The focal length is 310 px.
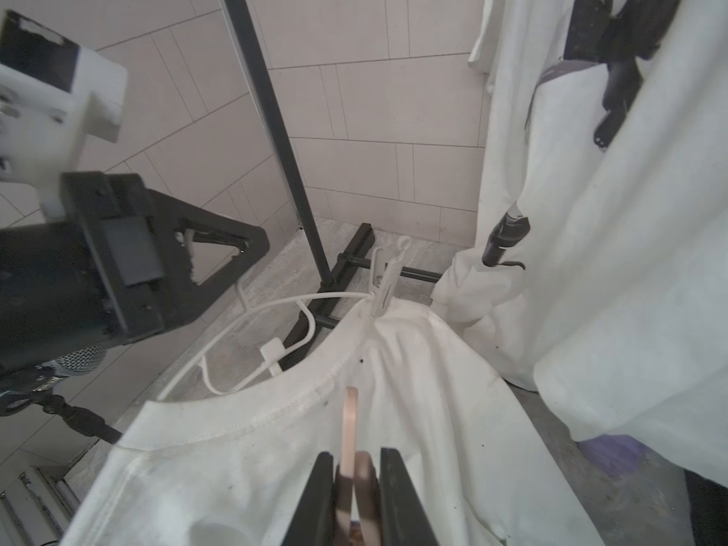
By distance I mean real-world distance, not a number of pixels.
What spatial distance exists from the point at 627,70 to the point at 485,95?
31.7 centimetres

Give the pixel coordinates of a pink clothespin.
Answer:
(350, 425)

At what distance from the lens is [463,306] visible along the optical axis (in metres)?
0.506

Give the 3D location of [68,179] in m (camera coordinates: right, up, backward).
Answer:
(-0.118, 0.035, -0.120)

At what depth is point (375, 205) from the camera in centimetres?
76.1

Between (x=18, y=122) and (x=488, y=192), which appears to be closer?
(x=18, y=122)

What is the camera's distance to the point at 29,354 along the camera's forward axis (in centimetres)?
11.3

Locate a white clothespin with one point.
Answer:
(383, 282)

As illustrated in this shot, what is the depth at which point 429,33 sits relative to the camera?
493 millimetres

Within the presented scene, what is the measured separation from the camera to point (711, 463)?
17.3cm

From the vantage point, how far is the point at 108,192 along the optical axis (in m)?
0.128

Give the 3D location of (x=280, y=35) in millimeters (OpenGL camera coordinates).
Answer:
(-166, 433, -619)

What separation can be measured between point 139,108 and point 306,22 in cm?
32.9

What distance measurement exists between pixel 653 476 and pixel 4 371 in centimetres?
57.0

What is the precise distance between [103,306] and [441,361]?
0.294 meters

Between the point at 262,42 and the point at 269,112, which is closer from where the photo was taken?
the point at 269,112

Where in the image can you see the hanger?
[273, 354]

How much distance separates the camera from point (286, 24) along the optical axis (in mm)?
600

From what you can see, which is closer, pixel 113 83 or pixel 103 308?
pixel 103 308

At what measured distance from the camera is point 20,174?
0.149m
